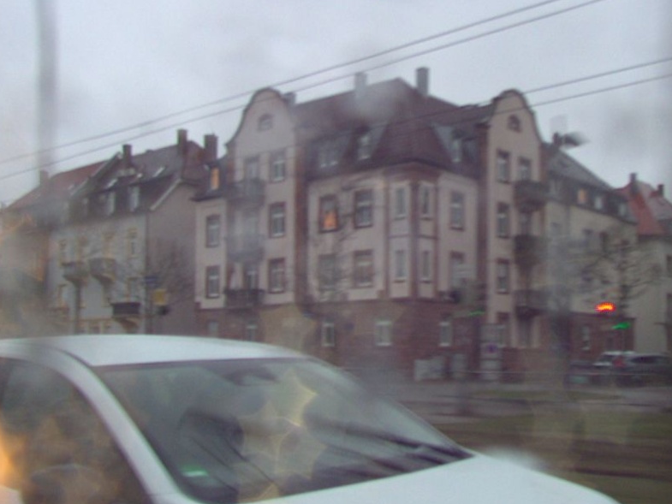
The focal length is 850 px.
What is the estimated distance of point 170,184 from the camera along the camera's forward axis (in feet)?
216

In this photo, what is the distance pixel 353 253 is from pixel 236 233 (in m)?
10.2

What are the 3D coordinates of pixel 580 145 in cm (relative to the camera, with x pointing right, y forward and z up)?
(554, 1946, 230)

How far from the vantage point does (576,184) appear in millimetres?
61711

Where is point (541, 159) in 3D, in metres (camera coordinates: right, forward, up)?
(13.63, 57.12, 5.89)

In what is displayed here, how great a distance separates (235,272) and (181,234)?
1100cm

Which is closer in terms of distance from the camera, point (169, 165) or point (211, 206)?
point (211, 206)

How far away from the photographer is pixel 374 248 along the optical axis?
48.7 meters

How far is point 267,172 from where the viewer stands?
54.9 meters

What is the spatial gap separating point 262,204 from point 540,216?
721 inches

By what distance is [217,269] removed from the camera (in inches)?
2282

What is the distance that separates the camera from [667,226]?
73871 millimetres

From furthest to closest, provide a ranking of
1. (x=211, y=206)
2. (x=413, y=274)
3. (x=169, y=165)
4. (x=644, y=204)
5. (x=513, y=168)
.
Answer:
1. (x=644, y=204)
2. (x=169, y=165)
3. (x=211, y=206)
4. (x=513, y=168)
5. (x=413, y=274)

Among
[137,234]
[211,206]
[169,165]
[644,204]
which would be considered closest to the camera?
[211,206]

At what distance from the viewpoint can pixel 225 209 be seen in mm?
57597

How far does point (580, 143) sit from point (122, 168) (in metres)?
61.3

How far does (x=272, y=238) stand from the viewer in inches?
2140

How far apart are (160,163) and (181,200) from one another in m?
8.01

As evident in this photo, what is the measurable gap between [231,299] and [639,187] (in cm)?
4352

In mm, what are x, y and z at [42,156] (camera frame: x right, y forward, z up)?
(-3248, 9619, 1017)

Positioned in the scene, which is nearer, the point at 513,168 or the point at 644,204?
the point at 513,168

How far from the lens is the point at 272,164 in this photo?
180ft

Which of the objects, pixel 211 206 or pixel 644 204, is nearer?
pixel 211 206
